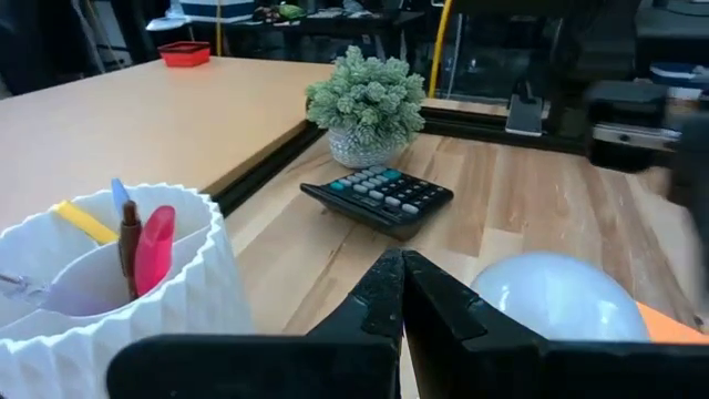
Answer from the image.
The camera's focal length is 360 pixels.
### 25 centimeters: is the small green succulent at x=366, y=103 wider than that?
no

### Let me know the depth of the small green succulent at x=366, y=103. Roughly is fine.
42 centimeters, roughly.

